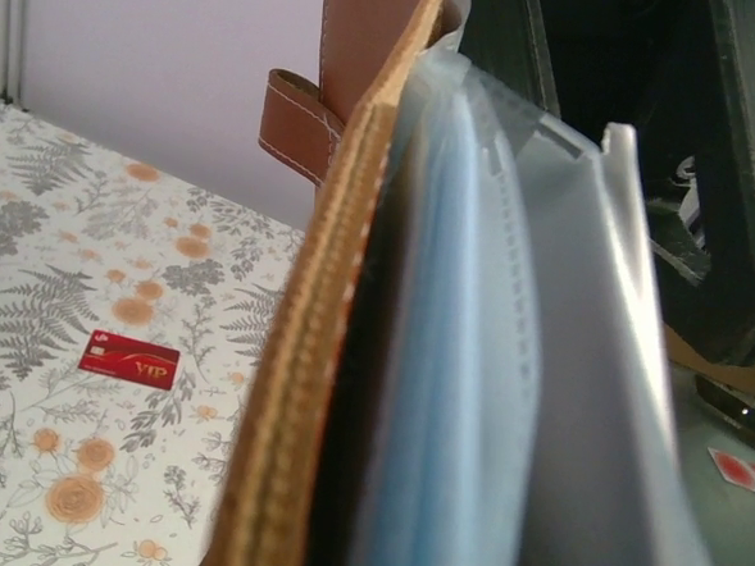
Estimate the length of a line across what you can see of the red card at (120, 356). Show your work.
True span ≈ 8.5 cm
Endpoints: (86, 348), (176, 371)
Span in the image = √((176 − 86)² + (371 − 348)²) = 93 px
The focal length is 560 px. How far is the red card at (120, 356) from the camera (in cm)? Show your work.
Distance = focal length × true span ÷ span in the image = 560 × 8.5 ÷ 93 = 51.2 cm
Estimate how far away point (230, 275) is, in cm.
67.3
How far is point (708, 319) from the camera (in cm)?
8.9
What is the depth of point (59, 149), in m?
0.756
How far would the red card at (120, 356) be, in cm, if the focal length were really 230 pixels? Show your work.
Distance = focal length × true span ÷ span in the image = 230 × 8.5 ÷ 93 = 21.0 cm
